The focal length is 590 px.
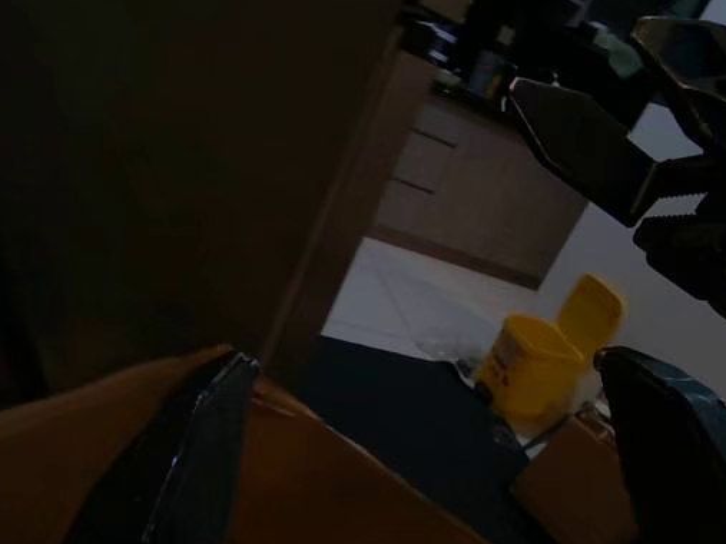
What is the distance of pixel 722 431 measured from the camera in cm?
7.4

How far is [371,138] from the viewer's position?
63.3 centimetres

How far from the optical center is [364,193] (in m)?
0.66

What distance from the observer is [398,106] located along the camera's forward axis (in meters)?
0.63

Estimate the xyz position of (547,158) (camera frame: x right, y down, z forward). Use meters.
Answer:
(0.059, -0.036, 0.184)

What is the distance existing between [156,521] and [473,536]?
15.93 inches

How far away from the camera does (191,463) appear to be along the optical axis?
0.08 m

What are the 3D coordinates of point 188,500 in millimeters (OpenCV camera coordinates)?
(-22, 29, 74)

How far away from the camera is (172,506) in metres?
0.07

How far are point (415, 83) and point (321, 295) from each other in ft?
0.86

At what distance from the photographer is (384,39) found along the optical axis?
594 millimetres

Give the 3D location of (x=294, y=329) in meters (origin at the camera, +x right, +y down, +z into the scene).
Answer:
(-0.083, 0.070, 0.708)

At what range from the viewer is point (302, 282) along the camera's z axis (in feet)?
2.23

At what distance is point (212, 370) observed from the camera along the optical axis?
9.4 cm

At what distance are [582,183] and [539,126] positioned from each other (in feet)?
0.08
